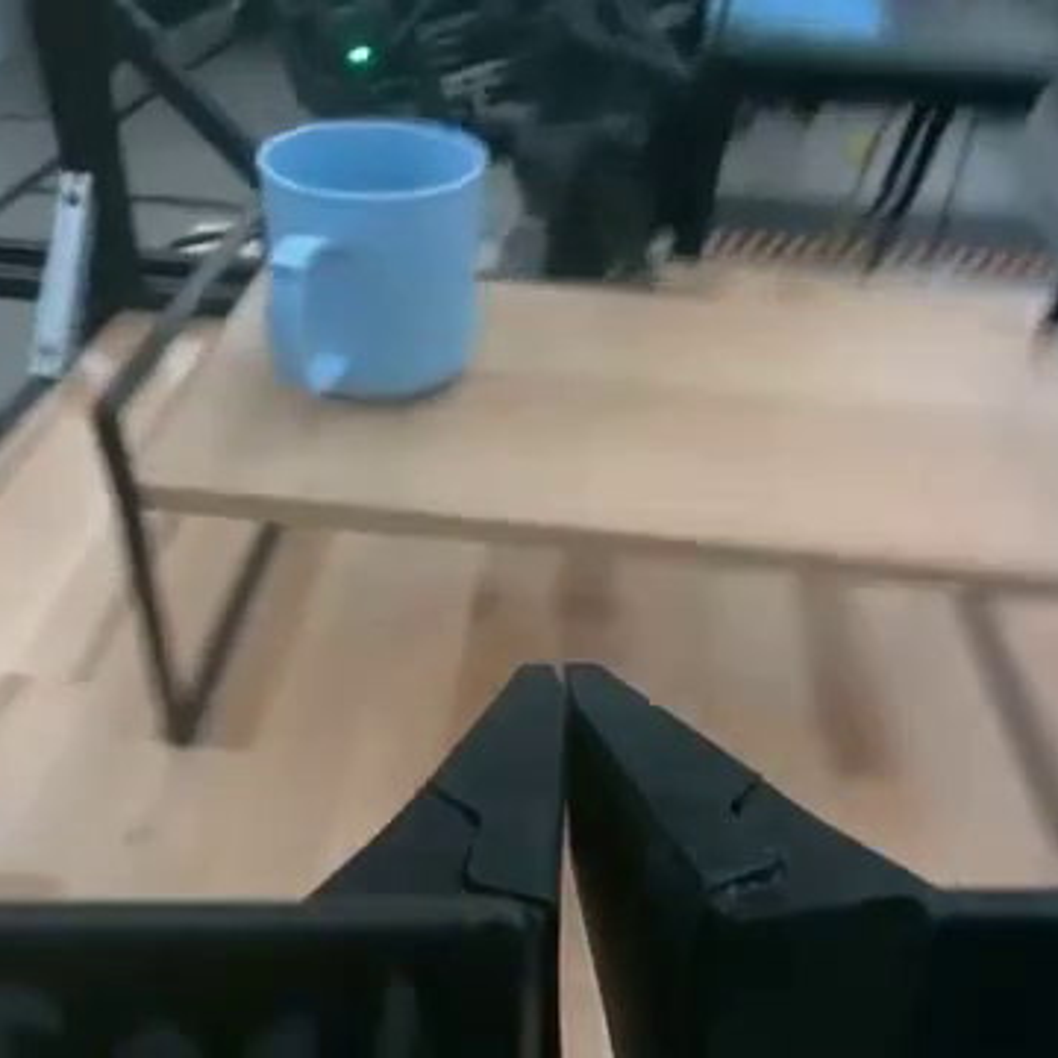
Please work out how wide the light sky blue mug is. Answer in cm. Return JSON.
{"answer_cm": 7.8}
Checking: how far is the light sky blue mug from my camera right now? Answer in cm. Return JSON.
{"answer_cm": 33.4}
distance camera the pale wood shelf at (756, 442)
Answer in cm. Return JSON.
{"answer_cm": 37.5}
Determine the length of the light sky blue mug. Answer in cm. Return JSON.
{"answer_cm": 11.3}
